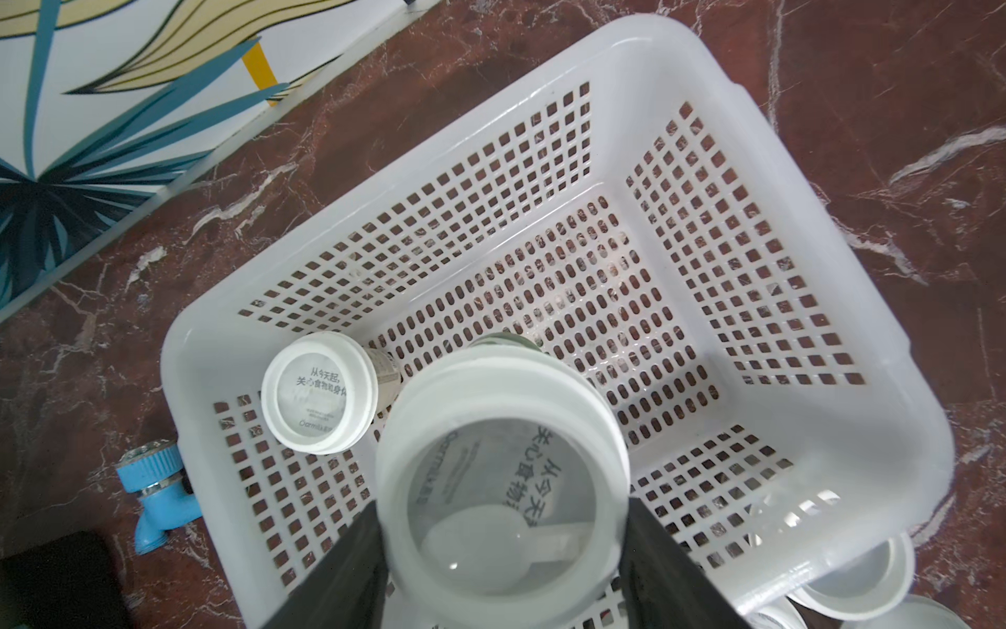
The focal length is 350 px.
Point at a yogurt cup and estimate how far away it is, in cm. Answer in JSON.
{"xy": [330, 381], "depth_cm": 22.3}
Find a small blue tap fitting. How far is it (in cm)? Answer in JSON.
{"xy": [148, 468], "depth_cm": 28.7}
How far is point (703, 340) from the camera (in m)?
0.262
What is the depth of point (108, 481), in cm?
32.8
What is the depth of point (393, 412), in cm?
9.4
